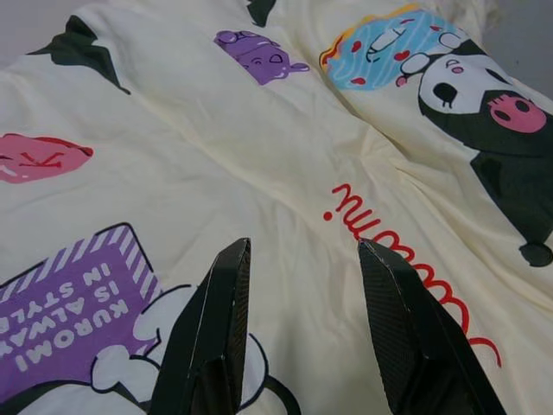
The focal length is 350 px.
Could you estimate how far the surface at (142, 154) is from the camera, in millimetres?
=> 287
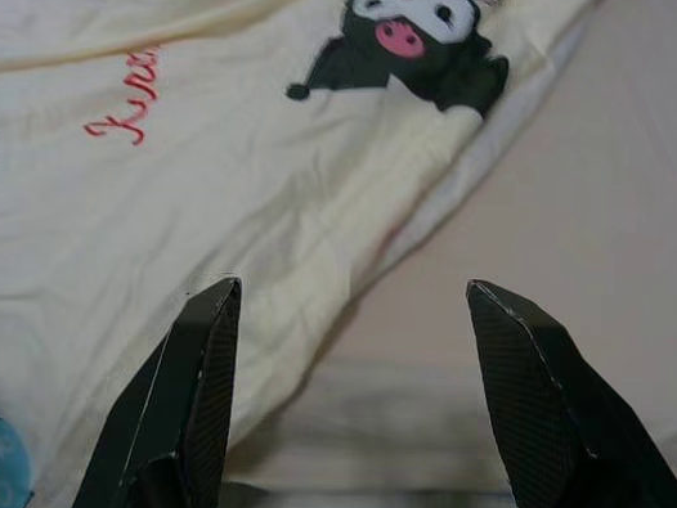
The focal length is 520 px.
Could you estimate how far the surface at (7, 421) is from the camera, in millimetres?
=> 290
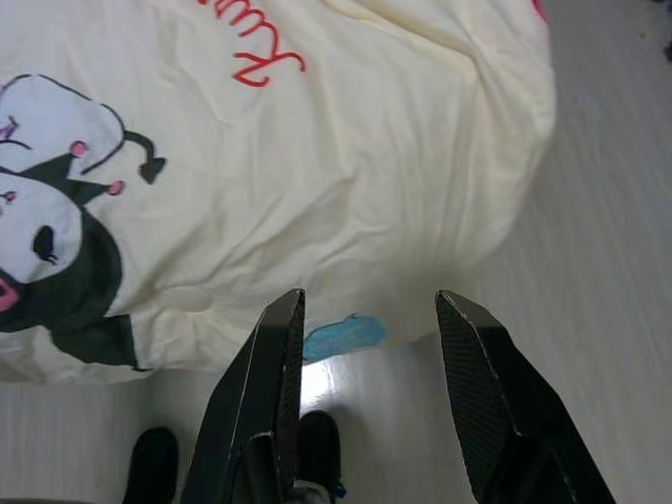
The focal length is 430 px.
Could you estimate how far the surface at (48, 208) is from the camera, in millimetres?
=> 272
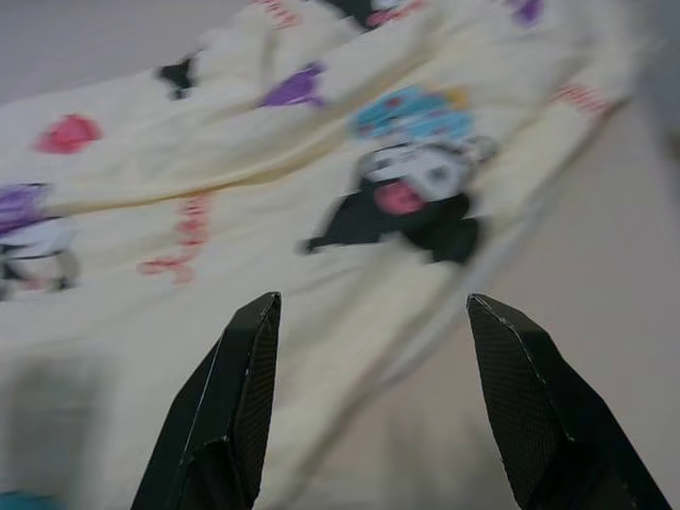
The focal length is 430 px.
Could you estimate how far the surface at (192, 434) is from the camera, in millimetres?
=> 68
